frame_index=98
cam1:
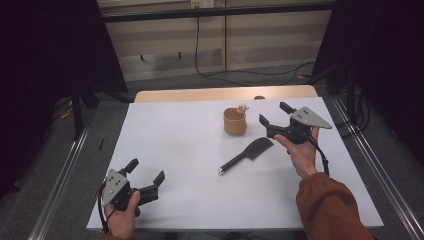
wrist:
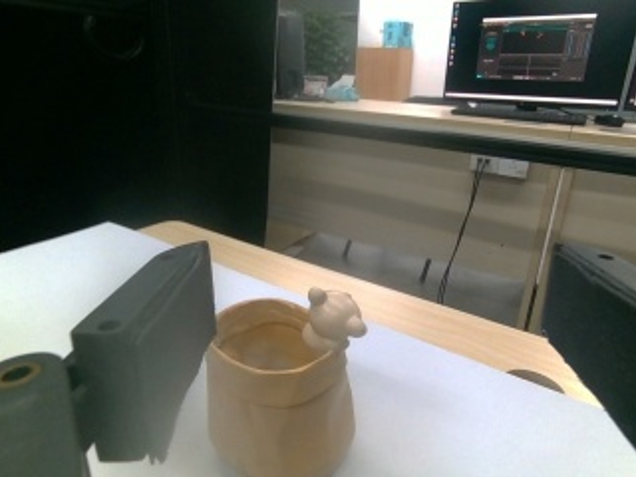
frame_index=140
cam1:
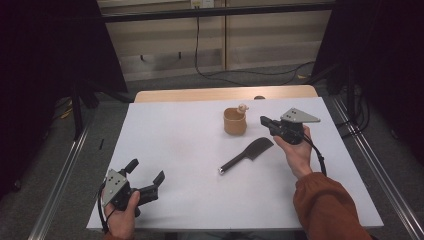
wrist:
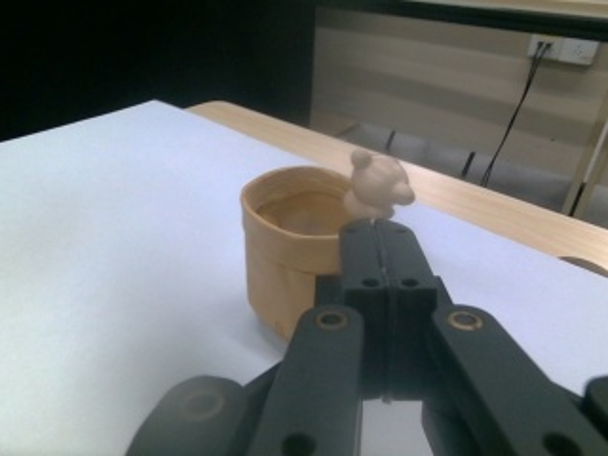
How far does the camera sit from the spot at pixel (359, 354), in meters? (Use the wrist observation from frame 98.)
Approx. 0.34 meters.

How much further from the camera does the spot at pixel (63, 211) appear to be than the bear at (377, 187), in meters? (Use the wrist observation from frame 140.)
Approx. 0.17 meters.

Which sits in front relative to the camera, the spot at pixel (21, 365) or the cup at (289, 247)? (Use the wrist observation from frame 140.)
The cup at (289, 247).

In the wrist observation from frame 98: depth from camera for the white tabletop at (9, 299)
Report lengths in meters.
Approx. 0.41 meters.

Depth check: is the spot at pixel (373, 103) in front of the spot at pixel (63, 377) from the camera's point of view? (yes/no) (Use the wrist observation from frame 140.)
No.

